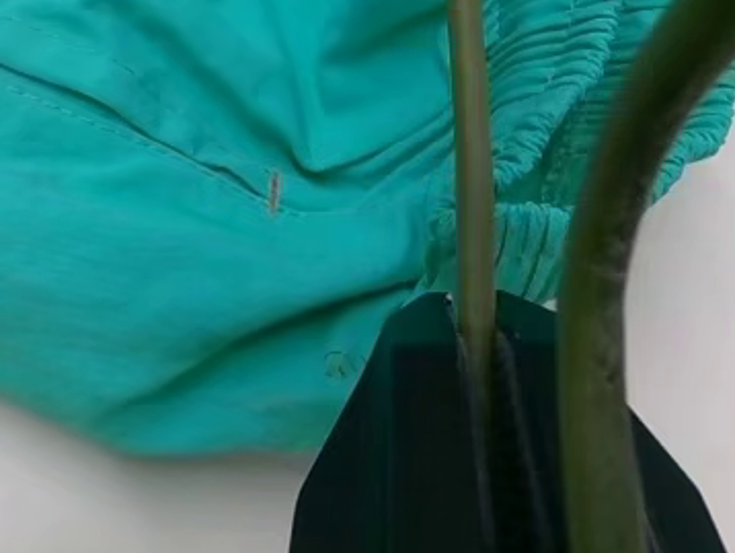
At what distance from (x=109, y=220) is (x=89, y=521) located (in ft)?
0.155

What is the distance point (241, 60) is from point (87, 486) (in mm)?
73

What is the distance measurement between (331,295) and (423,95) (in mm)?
37

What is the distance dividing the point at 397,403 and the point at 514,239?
4.3 cm

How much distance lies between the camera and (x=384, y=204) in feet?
0.408

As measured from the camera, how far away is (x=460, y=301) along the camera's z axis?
0.086 m

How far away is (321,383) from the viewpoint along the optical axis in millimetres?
115

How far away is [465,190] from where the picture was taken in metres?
0.091

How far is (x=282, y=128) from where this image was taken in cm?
12.9

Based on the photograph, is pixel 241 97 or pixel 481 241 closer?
pixel 481 241

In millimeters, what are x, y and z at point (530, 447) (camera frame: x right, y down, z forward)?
(14, 14, 68)

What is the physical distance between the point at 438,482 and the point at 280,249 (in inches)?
2.48

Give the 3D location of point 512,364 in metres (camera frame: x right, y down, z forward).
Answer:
(0.013, 0.008, 0.075)

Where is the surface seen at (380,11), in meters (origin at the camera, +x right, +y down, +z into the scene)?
(0.002, -0.044, 0.131)

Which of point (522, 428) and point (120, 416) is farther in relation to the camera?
point (120, 416)

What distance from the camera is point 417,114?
0.128 meters

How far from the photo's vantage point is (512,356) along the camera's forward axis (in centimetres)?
7.5

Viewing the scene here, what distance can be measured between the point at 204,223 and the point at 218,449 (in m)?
0.034

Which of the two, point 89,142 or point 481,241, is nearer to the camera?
point 481,241

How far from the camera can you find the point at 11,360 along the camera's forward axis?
0.114 meters

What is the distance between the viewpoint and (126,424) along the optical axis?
11.2 cm
